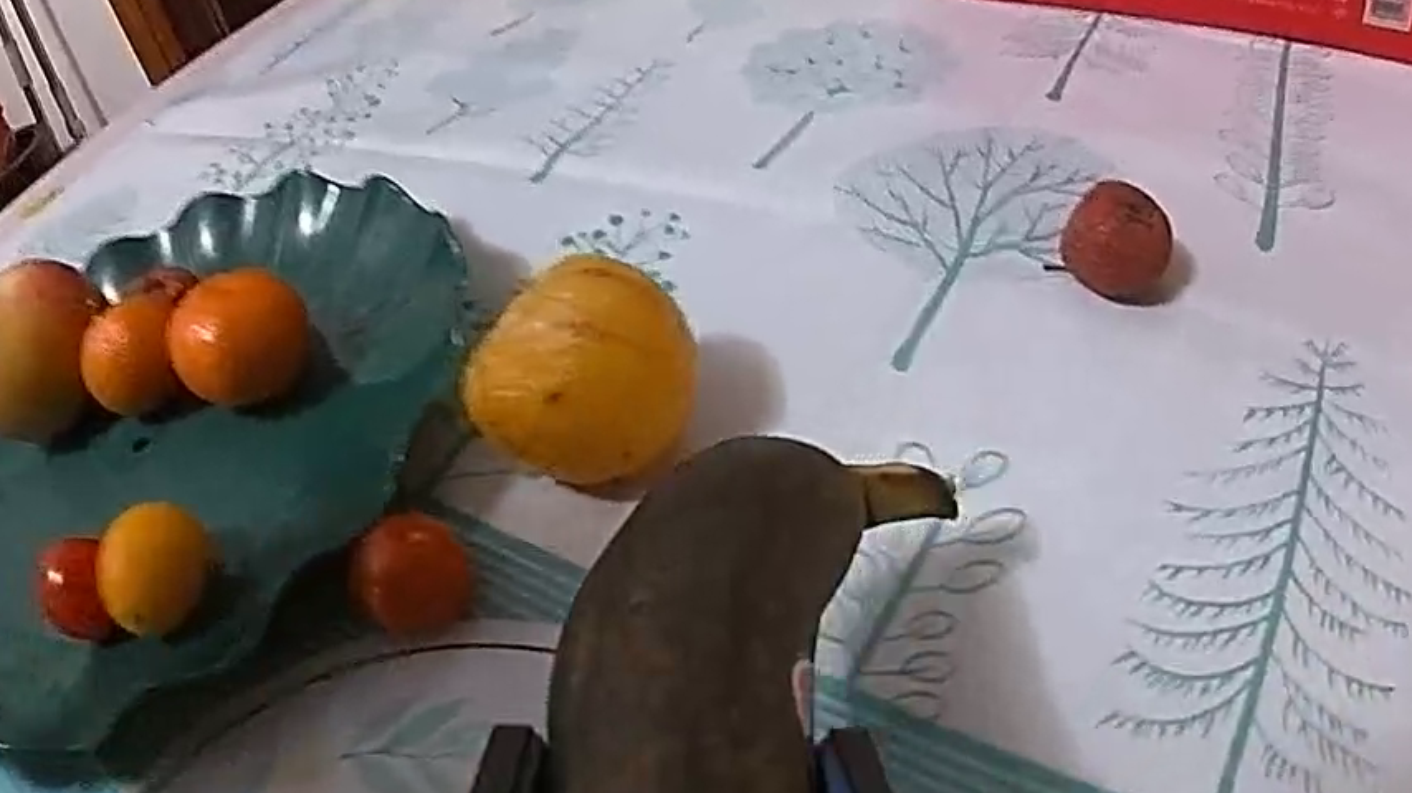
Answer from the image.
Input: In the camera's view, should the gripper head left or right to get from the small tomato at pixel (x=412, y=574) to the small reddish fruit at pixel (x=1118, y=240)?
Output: Right
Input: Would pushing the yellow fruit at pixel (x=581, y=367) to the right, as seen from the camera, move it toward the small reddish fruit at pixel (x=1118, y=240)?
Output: Yes
